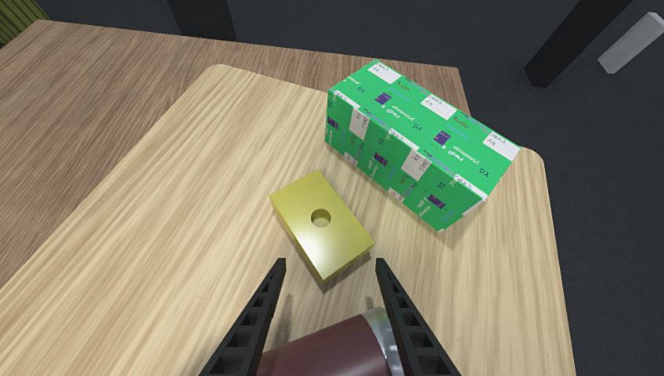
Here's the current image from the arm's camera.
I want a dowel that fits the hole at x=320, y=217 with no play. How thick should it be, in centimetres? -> 1.8
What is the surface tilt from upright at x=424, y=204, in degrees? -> 0
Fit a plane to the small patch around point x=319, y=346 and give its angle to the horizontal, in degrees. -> 50
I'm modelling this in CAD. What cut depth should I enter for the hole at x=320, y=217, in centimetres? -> 1.4
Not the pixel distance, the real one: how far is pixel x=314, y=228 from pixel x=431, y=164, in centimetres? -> 10.8
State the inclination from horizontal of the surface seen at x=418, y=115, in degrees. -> 0
